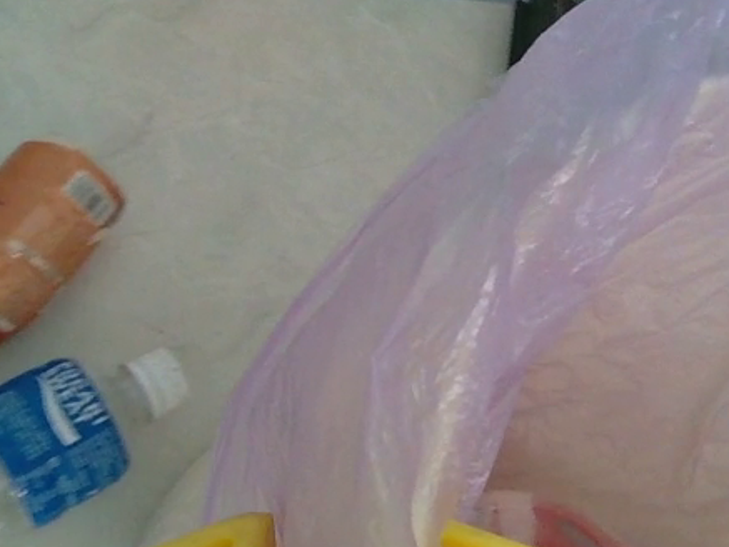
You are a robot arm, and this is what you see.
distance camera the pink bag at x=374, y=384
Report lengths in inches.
3.0
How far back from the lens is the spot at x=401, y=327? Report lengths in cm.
8.1
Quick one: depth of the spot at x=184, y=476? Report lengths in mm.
335
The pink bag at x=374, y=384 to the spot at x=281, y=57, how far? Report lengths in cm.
42.8
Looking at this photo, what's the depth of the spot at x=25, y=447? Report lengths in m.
0.252
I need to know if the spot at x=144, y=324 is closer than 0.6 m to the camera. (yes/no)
yes
